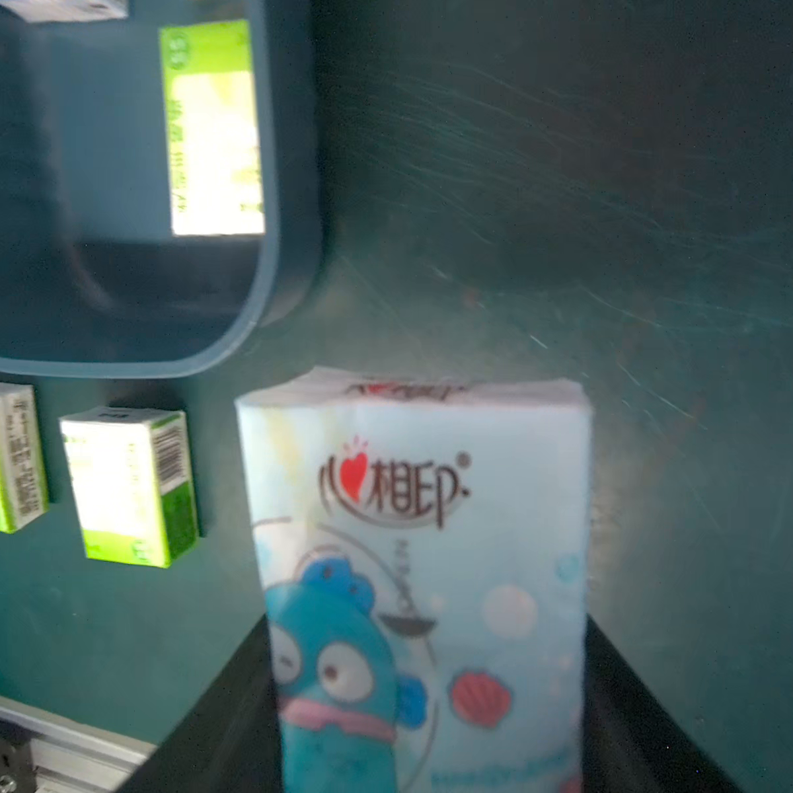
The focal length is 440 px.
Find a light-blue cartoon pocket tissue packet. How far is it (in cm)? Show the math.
Position in the image: (421, 488)
Edge pixels: (261, 580), (585, 580)
Size in the image = 585 - 261 = 324 px
Physical size ≈ 4.8 cm
Depth = focal length × physical size / size in the image = 440 × 4.8 / 324 = 6.5 cm
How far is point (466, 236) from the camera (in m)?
0.191
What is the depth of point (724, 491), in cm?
18.9
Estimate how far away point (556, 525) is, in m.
0.062
